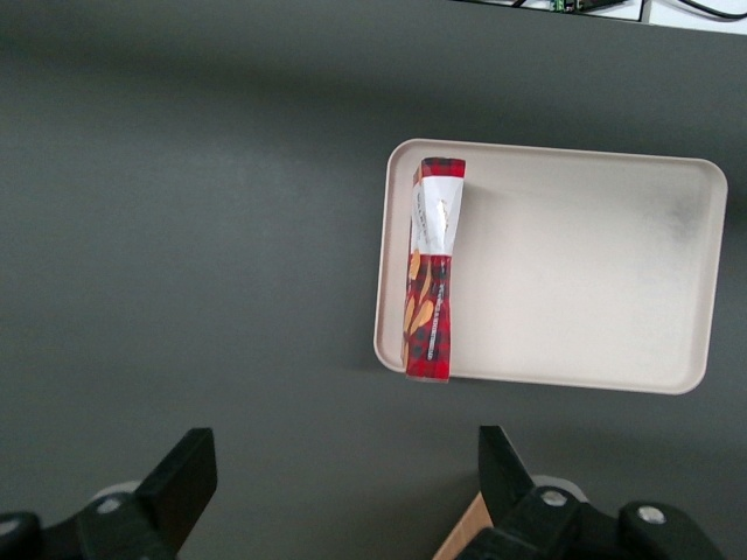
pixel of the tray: (584,267)
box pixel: (432,285)
